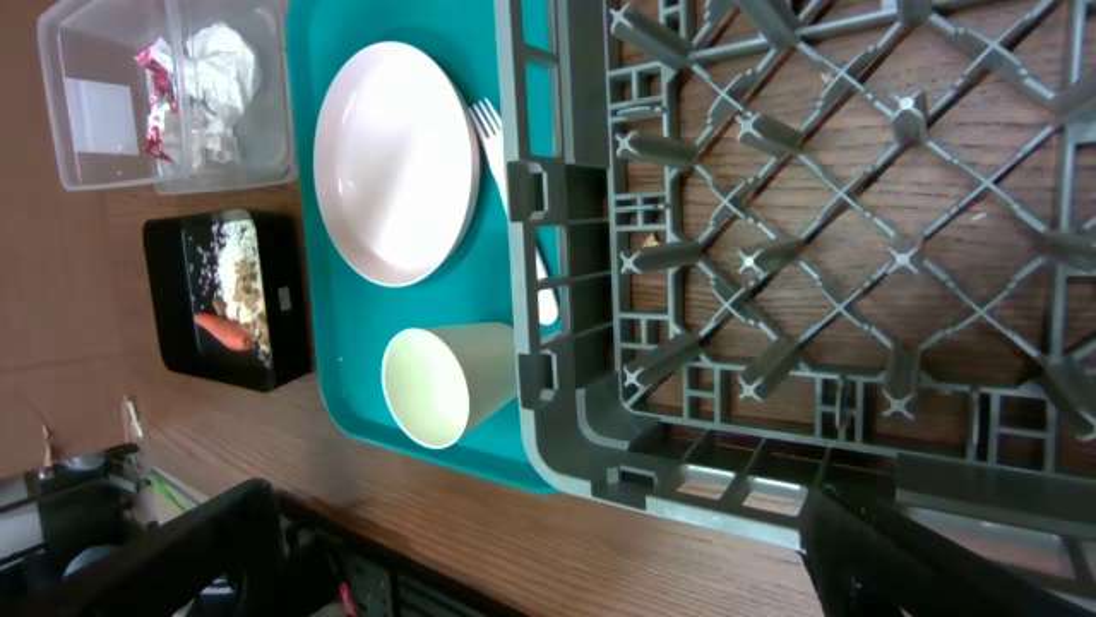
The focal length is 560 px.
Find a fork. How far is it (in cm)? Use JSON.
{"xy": [485, 117], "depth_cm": 38.7}
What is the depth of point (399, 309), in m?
0.481
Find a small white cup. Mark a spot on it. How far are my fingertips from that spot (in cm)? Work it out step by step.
Where the fingertips would meet: pixel (541, 510), depth ≈ 9.5 cm
Small white cup: pixel (447, 365), depth ≈ 33.5 cm
Ahead = object depth - fingertip depth = 33.5 - 9.5 = 24.0 cm
Right of the fingertips ≈ -5.7 cm
Down from the fingertips ≈ 0.1 cm
Straight-line distance = √(ahead² + right² + down²) = √(24.0² + (-5.7)² + 0.1²) = 24.7 cm
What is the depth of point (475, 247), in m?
0.419
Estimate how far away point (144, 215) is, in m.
0.765
